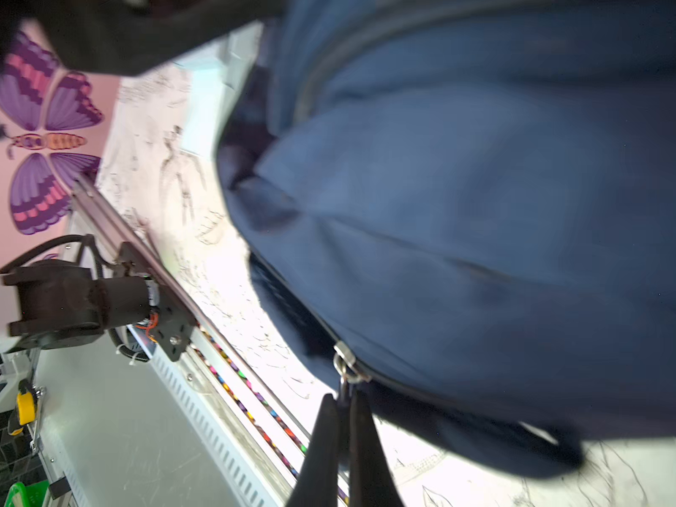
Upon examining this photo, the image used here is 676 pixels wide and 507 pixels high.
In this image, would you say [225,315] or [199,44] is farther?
[225,315]

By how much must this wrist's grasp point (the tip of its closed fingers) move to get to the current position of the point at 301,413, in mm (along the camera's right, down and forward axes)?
(-39, 110, 210)

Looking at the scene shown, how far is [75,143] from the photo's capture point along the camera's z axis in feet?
1.718

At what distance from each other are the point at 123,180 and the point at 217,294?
27.9 cm

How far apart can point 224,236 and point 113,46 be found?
29.8cm

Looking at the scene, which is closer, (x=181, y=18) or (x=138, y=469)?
(x=181, y=18)

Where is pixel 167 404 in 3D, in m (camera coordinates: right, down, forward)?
(-0.244, 0.203, 0.416)

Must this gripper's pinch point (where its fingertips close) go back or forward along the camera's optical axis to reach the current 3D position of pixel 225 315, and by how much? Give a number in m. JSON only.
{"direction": "forward", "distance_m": 0.264}

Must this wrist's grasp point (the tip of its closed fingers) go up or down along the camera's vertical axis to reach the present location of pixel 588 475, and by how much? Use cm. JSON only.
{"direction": "down", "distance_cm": 9.0}

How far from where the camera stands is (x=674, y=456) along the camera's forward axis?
0.562ft

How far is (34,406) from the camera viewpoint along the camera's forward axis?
0.638 metres

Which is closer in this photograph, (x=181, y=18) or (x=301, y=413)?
(x=181, y=18)

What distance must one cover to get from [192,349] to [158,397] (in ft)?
0.353

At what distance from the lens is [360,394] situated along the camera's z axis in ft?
0.280

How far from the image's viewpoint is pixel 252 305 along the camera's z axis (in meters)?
0.336

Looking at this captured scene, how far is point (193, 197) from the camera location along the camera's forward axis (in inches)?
15.19

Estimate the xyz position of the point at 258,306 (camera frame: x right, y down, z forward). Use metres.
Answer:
(-0.092, 0.057, 0.332)

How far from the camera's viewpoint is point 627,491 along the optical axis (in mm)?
183

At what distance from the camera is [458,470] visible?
0.758ft

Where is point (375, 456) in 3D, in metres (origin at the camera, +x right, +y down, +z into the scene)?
(0.009, 0.045, 0.068)

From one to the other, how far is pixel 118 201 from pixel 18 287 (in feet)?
0.767

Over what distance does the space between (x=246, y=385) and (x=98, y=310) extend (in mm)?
198

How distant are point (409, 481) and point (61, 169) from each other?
0.716 metres

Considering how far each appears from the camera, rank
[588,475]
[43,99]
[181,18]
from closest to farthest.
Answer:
[181,18] < [588,475] < [43,99]

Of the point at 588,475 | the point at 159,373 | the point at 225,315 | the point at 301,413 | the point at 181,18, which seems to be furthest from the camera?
the point at 159,373

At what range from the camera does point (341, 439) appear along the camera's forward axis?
0.080 m

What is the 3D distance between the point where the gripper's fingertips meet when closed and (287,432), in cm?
26.3
